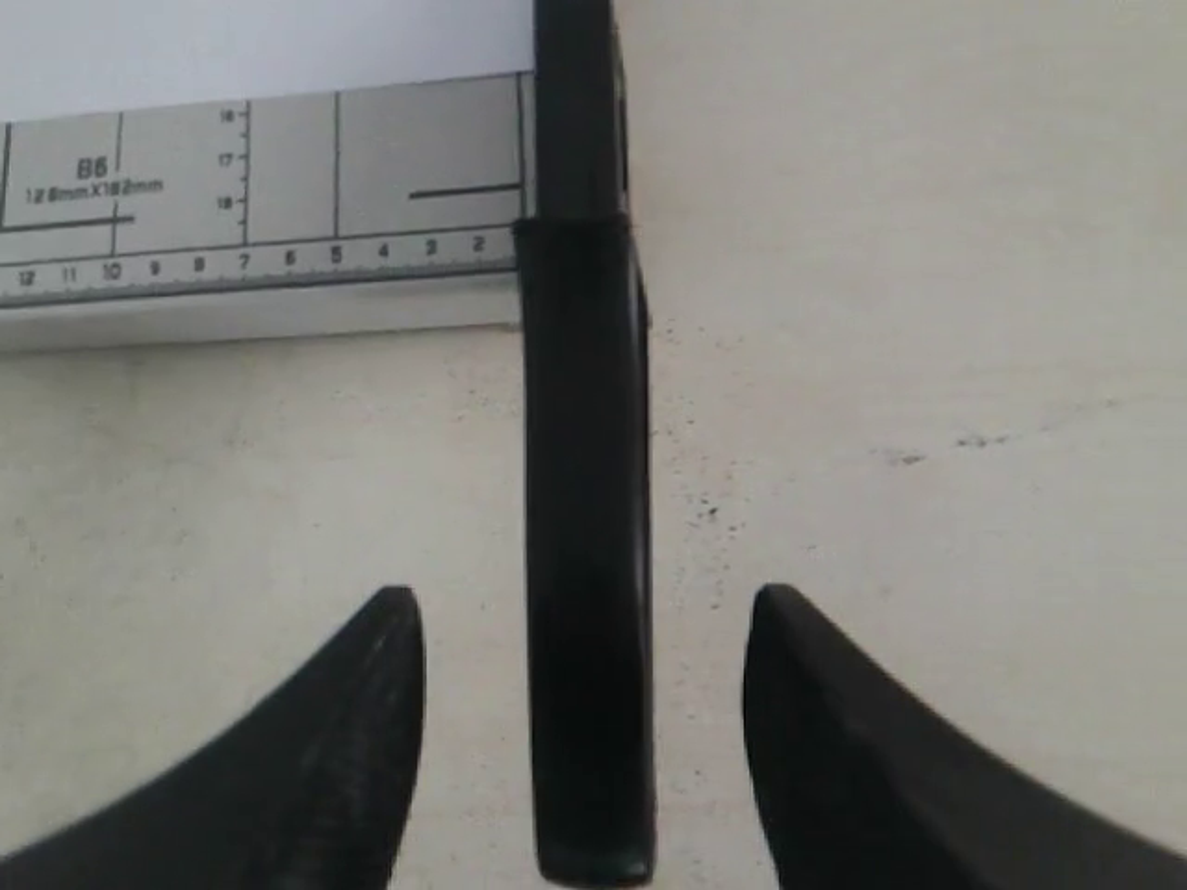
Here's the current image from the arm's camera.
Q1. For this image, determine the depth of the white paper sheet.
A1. 20.9 centimeters

